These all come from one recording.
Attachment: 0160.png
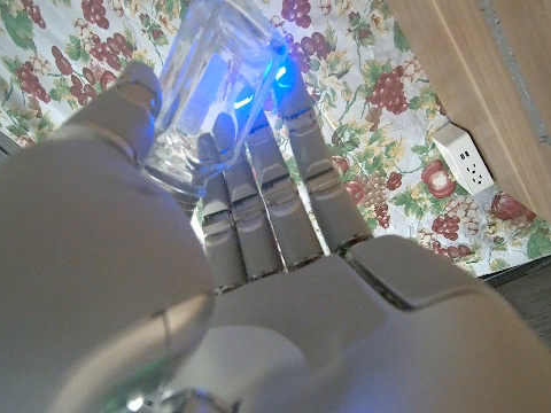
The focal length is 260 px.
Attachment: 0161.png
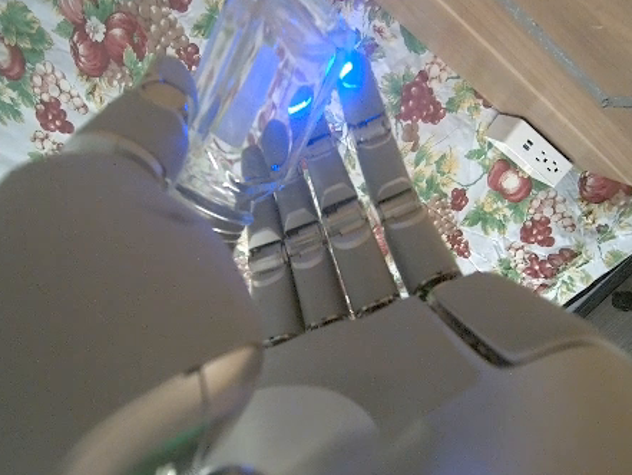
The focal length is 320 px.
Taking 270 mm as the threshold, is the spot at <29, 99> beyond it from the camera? yes
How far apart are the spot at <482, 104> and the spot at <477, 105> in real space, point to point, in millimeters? ~8 mm
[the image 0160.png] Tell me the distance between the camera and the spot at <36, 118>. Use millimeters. ~631 mm
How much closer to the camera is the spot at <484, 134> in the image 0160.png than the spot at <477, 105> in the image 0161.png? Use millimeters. 96 mm
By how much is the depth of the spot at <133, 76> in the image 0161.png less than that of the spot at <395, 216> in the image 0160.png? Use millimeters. 153 mm
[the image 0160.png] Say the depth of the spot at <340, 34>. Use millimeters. ~522 mm
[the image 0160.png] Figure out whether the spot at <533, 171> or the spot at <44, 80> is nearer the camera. the spot at <533, 171>
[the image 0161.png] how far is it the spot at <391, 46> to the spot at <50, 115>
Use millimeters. ~595 mm
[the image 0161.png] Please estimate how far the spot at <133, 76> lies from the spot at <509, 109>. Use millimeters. ~633 mm
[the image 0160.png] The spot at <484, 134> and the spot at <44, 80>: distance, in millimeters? ~952 mm
